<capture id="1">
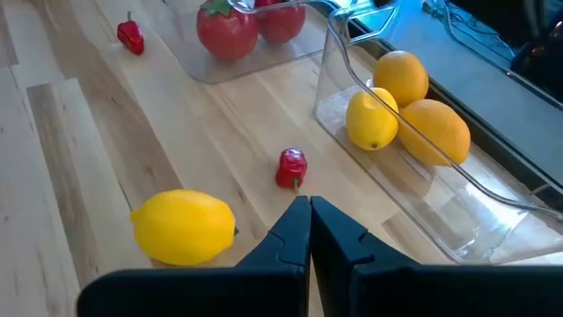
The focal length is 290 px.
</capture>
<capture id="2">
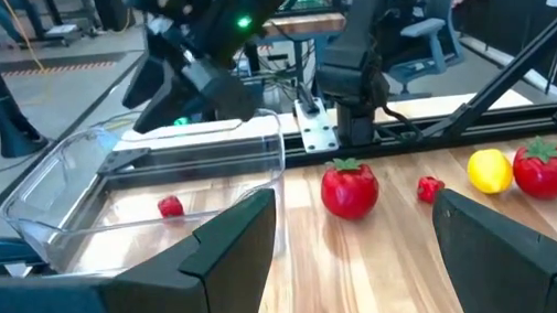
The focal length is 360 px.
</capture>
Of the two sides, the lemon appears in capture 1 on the left.
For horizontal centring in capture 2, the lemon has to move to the left.
